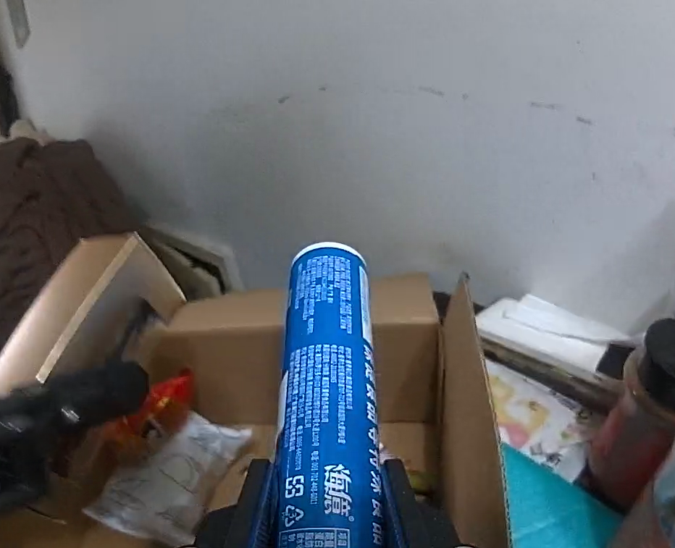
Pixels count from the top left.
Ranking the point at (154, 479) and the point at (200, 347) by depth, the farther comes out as the point at (200, 347).
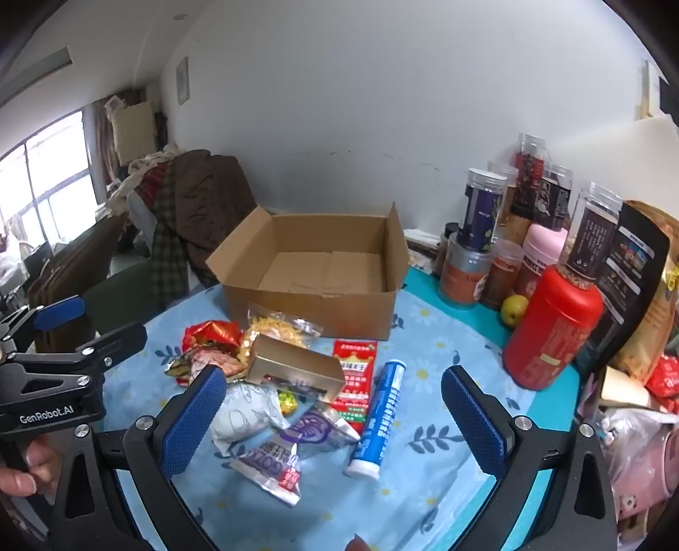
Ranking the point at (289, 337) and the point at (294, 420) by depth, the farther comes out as the point at (289, 337).
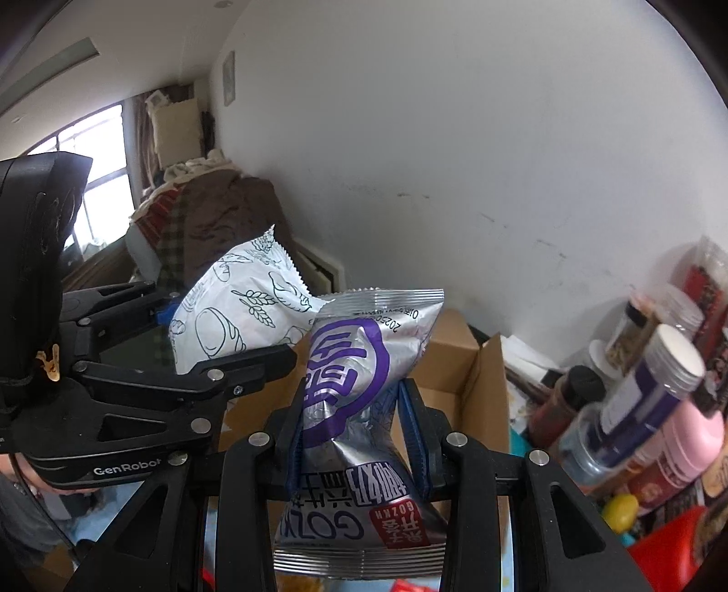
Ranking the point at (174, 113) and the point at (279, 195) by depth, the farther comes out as the point at (174, 113).
